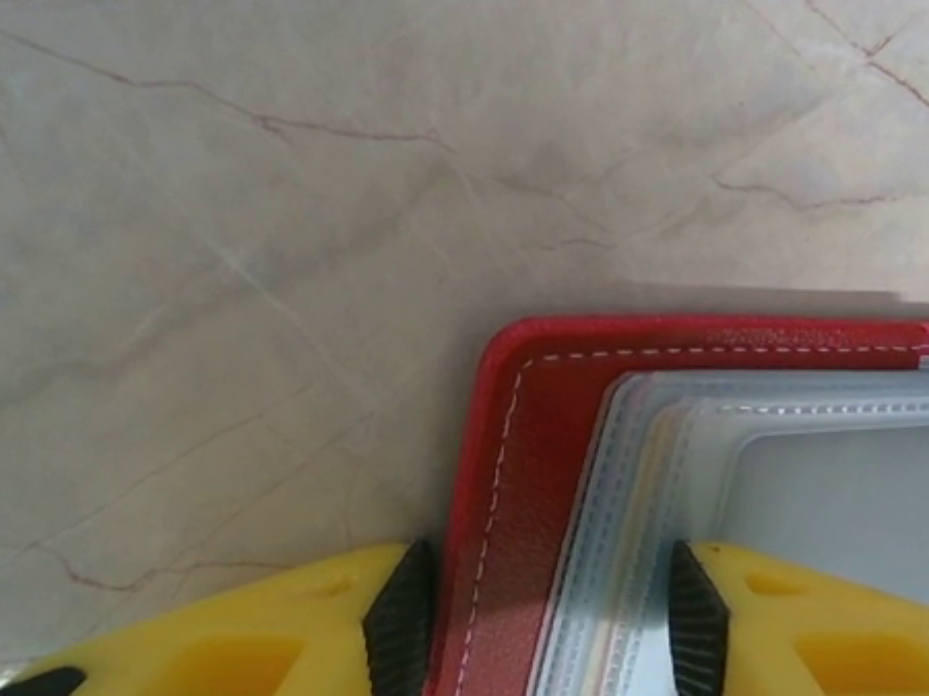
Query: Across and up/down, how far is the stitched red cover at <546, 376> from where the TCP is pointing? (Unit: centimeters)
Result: 0.0 cm to the left, then 2.8 cm up
